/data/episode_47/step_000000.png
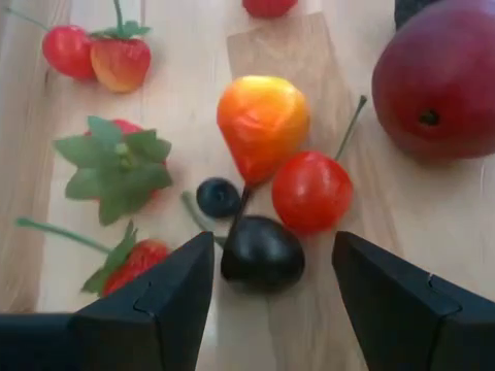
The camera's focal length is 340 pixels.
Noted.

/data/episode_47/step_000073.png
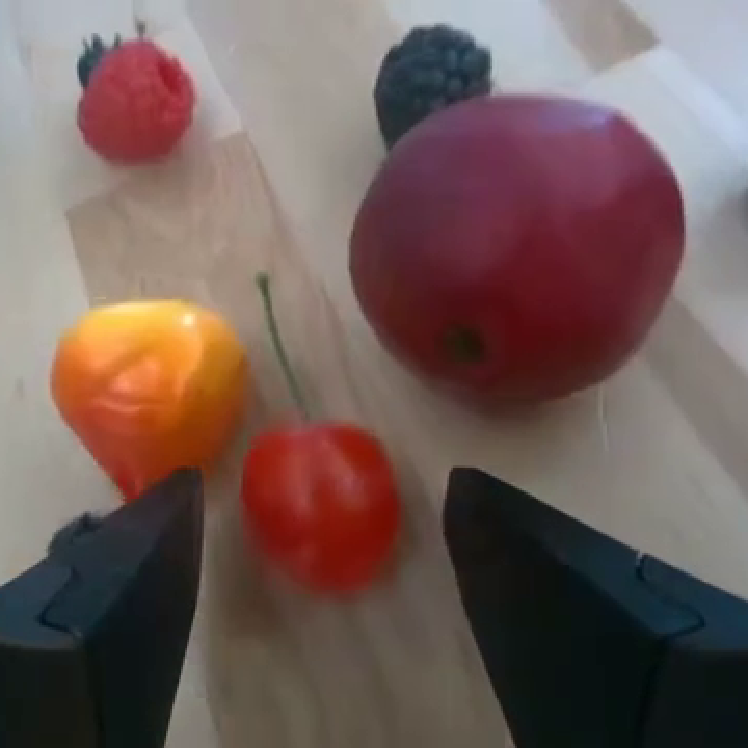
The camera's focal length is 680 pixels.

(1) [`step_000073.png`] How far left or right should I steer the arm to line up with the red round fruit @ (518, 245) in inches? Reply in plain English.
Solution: Roughly 0.8 inches right.
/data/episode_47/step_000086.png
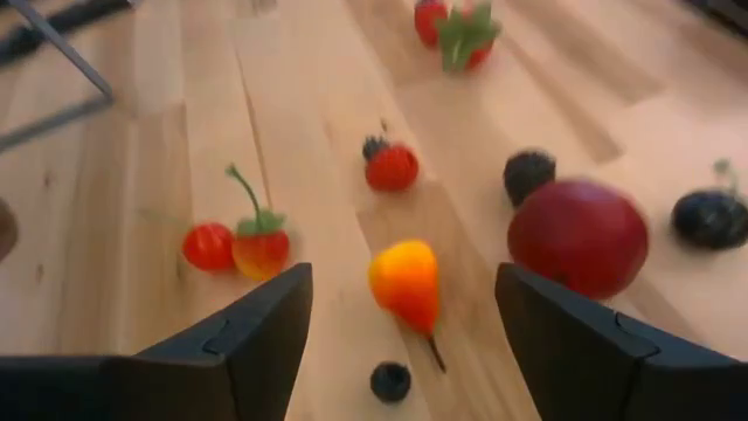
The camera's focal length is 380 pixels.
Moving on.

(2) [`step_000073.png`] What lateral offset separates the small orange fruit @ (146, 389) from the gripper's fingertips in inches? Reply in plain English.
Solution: Close to 1.2 inches left.
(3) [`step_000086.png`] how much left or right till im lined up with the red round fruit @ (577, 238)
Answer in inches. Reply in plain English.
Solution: Best guess: 2.3 inches right.
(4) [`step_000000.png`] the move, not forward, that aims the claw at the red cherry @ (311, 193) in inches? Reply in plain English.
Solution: 0.3 inches right and 0.8 inches up in the tool frame.
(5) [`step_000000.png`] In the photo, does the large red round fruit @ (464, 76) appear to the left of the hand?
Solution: no
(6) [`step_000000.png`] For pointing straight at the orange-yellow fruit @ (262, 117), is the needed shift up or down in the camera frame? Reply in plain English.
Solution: The gripper should go up.
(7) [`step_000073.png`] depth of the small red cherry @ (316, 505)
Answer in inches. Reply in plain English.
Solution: It's 4.0 inches away.
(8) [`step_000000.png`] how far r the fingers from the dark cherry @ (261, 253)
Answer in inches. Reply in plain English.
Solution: 0.4 inches from the fingertips.
